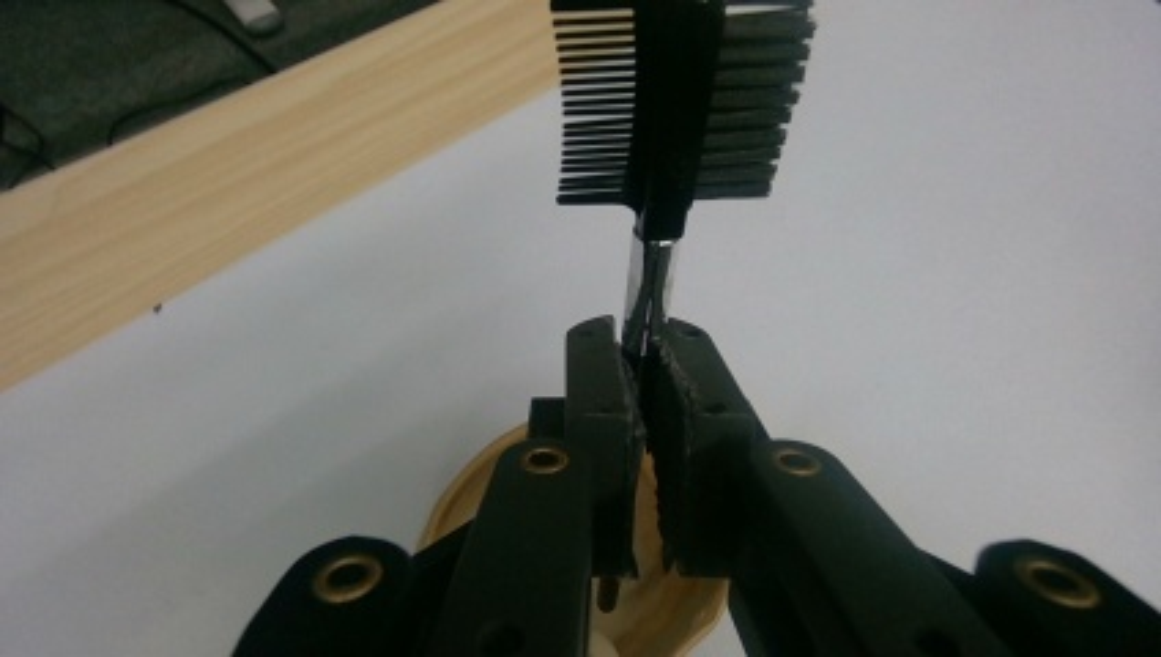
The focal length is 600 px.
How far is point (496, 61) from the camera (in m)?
0.321
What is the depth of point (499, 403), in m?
0.232
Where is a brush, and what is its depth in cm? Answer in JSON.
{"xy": [680, 67], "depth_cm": 7.6}
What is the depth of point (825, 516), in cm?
6.3
